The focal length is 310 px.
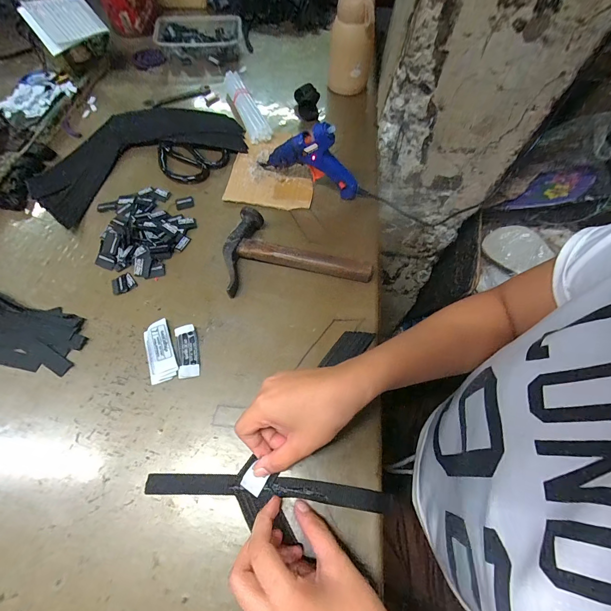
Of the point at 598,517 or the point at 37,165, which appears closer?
the point at 598,517

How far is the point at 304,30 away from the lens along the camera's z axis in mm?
744

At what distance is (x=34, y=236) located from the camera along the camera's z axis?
0.41 metres

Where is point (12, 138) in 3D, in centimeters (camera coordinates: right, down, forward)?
(-44.3, -25.2, 46.4)

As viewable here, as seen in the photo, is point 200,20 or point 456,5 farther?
point 200,20

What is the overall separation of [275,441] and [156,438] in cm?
11.8

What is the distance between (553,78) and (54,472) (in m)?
0.70

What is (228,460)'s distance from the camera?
0.956 feet

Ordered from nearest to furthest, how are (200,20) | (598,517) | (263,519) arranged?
(598,517) → (263,519) → (200,20)

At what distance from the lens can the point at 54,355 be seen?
0.33 metres

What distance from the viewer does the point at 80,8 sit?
516mm

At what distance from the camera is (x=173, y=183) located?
46.9 cm

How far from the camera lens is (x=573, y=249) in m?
0.27

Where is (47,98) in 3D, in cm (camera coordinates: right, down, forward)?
(-44.6, -35.8, 53.0)

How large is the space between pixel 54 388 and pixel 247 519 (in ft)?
0.78

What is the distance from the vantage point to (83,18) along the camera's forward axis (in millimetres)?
520

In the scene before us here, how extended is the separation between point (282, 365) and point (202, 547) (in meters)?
0.17

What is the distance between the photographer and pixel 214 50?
607 mm

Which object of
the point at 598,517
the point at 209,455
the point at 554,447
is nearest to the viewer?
the point at 598,517

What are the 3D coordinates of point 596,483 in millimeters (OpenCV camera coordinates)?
(162, 99, 171)

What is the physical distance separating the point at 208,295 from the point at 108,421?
166 mm

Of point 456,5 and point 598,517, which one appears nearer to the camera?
point 598,517

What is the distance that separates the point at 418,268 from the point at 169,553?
0.70 m
